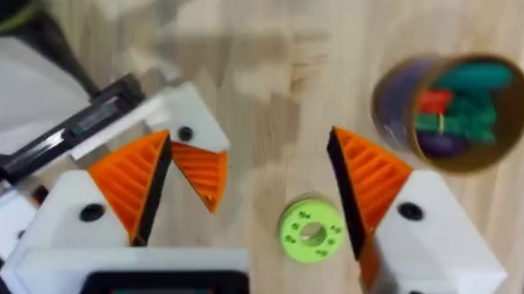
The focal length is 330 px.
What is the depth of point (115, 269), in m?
0.098
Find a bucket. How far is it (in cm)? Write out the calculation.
Location: (411, 77)
Edge pixels: (450, 56), (450, 171)
Span in the image = 171 - 56 = 115 px
Actual span ≈ 13.1 cm
Depth = focal length · actual span / span in the image = 330 · 13.1 / 115 = 37.6 cm
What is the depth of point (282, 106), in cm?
42.0
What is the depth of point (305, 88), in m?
0.419
